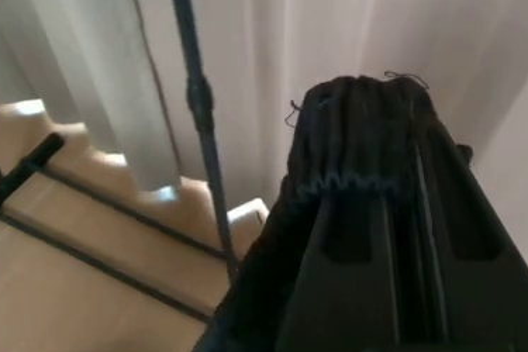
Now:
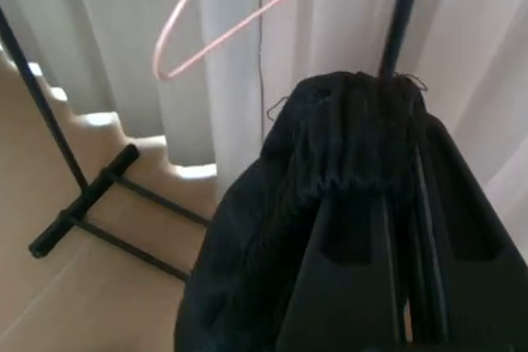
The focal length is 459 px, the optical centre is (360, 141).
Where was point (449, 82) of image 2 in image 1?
[322, 55]
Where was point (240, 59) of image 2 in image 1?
[123, 39]
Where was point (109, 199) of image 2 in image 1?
[27, 189]
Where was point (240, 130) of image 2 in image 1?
[142, 114]
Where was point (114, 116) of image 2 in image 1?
[39, 104]
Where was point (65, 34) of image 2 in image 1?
out of view
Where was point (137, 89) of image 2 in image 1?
[49, 76]
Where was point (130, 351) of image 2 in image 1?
[36, 341]
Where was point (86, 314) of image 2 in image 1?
out of view
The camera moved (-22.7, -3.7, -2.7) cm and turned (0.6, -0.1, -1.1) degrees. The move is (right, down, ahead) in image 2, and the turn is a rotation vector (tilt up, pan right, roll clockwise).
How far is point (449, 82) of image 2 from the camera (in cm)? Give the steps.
Same point in image 1: (322, 55)
Lens distortion: small
Corrected for the turn = (322, 55) rotated by (-0.6, 0.1, 1.1) degrees = (324, 59)
Parallax in x = 324 - 449 = -125 px
Pixels from centre = 324 - 360 = -36 px
Depth = (focal length * move right - pixels from centre * move ahead) / parallax = (459 * (-22.7) - (-36) * (-2.7)) / (-125) = (-10419.3 - 97.2) / (-125) = -10516.5 / (-125) = 84.1 cm
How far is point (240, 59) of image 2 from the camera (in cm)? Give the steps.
Same point in image 1: (123, 39)
Lens distortion: small
Corrected for the turn = (123, 39) rotated by (-0.6, 0.1, 1.1) degrees = (127, 40)
Parallax in x = 127 - 240 = -113 px
Pixels from centre = 127 - 360 = -233 px
Depth = (focal length * move right - pixels from centre * move ahead) / parallax = (459 * (-22.7) - (-233) * (-2.7)) / (-113) = (-10419.3 - 629.1) / (-113) = -11048.4 / (-113) = 97.8 cm
